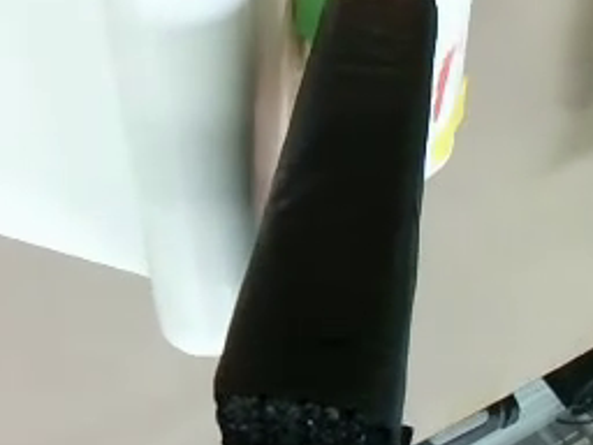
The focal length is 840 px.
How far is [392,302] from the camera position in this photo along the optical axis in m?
0.092

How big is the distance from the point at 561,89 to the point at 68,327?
22.9 cm

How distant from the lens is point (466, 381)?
20.15 inches

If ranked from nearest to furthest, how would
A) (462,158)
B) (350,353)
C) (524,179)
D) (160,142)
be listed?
(350,353), (160,142), (462,158), (524,179)

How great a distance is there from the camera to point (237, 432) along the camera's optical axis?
87 millimetres

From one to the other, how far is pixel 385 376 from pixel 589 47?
0.296 metres

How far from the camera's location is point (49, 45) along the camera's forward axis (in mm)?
162

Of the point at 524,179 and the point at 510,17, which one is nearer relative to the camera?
the point at 510,17

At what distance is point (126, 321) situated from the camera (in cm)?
31.4

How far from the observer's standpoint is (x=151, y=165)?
0.513 ft

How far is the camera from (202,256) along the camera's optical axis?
0.173m

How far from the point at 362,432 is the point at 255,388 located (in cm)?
1.2

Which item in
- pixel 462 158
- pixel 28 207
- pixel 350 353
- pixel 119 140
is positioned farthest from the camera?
pixel 462 158

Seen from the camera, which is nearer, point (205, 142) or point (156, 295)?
point (205, 142)

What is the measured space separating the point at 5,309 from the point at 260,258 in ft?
0.683

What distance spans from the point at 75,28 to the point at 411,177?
0.083m

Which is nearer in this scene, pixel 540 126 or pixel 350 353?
pixel 350 353

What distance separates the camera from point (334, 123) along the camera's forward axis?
11.1 cm

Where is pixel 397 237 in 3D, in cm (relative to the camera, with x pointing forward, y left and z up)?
(9.9, -1.2, -0.2)

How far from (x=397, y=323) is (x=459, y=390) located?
1.450 feet

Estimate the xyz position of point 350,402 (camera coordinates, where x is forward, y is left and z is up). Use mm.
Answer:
(83, -6, -18)

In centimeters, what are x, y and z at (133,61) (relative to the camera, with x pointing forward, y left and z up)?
(13.9, 2.8, 2.7)

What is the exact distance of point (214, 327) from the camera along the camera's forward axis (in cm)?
18.9
